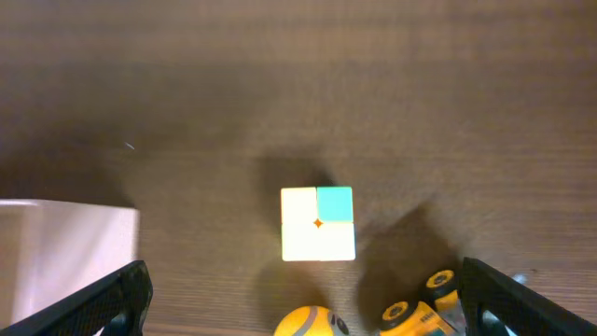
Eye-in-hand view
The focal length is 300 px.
Are you pointing at the coloured puzzle cube at (x=318, y=223) closely enough that the miss is under 40 mm? -> no
How much does the wrist need to advance for the fingertips to be even with the coloured puzzle cube at (x=318, y=223) (millimetres)? Just the number. -> 102
